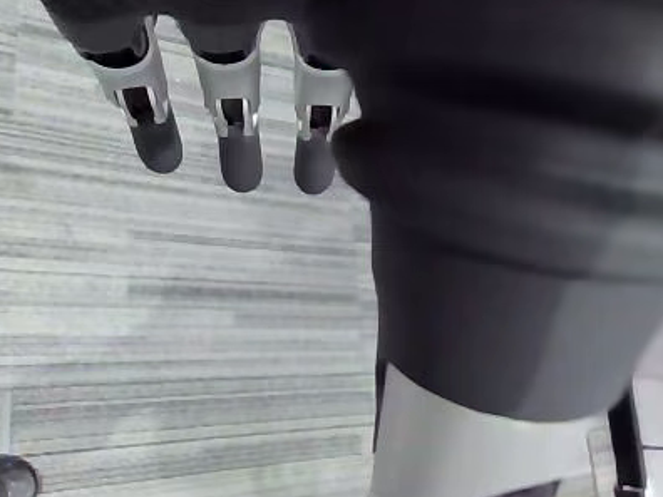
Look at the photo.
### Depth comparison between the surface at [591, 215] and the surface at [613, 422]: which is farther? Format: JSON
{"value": "surface at [613, 422]"}

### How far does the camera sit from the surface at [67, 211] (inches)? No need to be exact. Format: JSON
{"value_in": 24}

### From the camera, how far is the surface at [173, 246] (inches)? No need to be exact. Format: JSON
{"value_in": 26}

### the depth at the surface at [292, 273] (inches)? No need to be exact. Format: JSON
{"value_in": 29}

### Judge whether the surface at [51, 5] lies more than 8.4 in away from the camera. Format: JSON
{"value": false}

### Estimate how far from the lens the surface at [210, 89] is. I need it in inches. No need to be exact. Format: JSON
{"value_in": 6}

